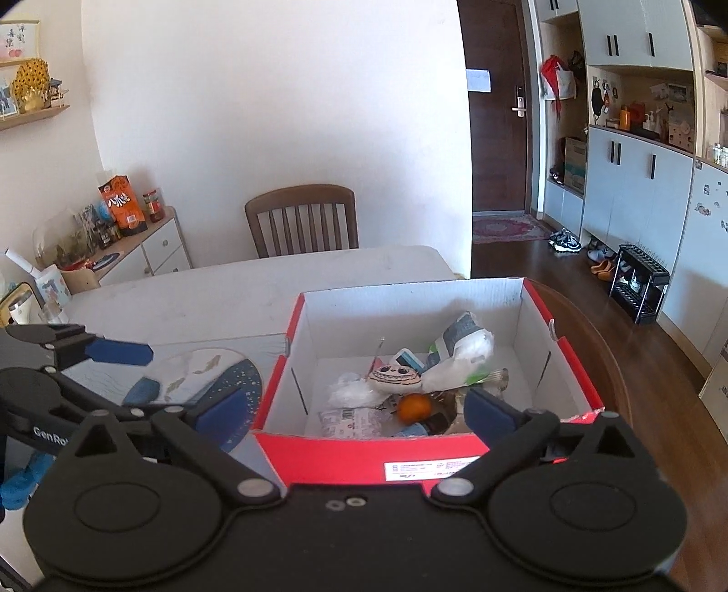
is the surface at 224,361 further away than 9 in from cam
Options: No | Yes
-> Yes
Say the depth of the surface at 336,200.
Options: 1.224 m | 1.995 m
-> 1.224 m
